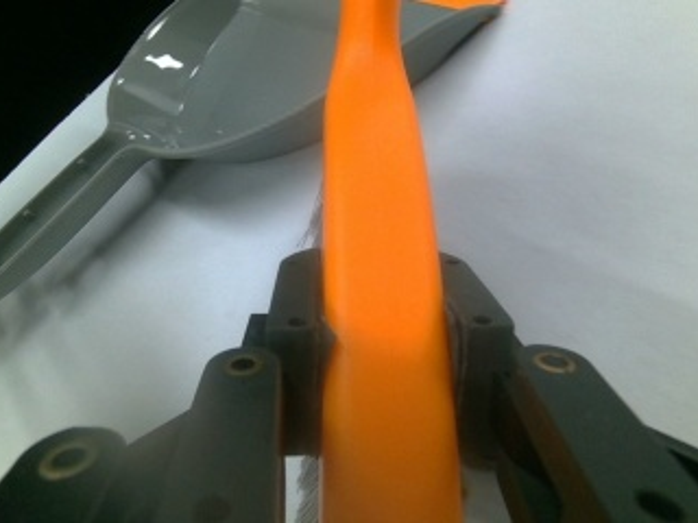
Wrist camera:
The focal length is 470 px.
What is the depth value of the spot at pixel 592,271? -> 13.1 centimeters.
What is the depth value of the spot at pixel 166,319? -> 19.0 centimeters.
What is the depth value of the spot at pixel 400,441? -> 7.2 centimeters.
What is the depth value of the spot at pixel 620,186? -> 13.9 centimeters.
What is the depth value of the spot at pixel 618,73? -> 15.9 centimeters.
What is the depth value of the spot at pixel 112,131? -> 21.2 centimeters.
